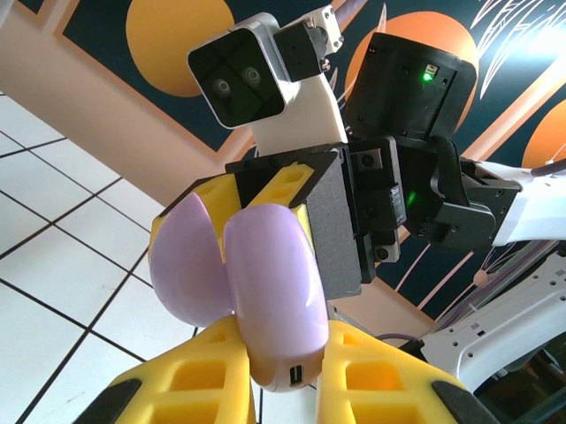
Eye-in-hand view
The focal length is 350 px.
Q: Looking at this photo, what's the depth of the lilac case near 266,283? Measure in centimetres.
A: 7.5 cm
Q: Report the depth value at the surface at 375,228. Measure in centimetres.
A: 16.2 cm
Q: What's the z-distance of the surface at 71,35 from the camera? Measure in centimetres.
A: 56.1 cm
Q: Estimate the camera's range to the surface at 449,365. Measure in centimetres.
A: 37.5 cm
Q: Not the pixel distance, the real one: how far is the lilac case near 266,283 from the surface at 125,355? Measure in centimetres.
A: 30.9 cm
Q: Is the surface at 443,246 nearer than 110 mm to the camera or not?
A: no
